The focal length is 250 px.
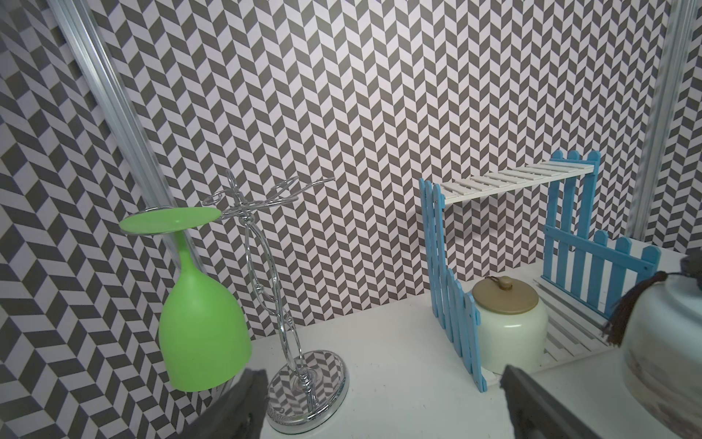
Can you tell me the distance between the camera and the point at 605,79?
23.25 inches

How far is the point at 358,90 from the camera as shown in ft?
1.639

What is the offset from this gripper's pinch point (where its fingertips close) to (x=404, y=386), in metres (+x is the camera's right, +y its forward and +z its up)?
(0.053, 0.326, -0.191)

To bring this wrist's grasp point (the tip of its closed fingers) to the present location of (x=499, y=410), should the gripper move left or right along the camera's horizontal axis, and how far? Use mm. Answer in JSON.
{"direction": "right", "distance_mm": 187}

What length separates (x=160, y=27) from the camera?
0.420 m

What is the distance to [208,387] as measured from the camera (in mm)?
267

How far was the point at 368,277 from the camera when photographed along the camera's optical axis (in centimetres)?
63.0

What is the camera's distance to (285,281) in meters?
0.595

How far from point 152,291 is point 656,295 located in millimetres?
688

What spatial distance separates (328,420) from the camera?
1.286 feet

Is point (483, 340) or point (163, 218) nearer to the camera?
point (163, 218)

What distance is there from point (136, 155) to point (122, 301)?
0.249m

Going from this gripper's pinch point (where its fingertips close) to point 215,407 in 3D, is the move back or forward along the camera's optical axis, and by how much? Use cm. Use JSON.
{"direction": "back", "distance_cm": 2.6}

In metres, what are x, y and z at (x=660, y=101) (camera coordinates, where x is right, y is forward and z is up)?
(0.742, 0.633, 0.331)

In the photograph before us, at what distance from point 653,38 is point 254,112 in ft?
3.025

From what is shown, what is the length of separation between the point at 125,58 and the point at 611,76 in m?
1.014

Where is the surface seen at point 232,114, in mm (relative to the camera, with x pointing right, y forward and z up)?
(-273, 477, 221)

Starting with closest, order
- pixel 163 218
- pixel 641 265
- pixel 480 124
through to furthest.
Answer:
pixel 163 218 < pixel 641 265 < pixel 480 124

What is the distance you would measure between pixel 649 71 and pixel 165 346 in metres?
1.081

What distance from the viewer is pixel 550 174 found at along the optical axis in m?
0.430

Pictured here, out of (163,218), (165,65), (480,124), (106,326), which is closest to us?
(163,218)

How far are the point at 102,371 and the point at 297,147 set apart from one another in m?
0.440

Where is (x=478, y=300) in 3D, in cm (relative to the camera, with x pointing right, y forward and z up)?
(17.3, 40.4, -9.9)

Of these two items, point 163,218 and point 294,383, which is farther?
point 294,383

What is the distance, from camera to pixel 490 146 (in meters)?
0.589

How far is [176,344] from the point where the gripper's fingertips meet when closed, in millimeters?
264

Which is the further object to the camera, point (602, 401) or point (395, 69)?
point (395, 69)
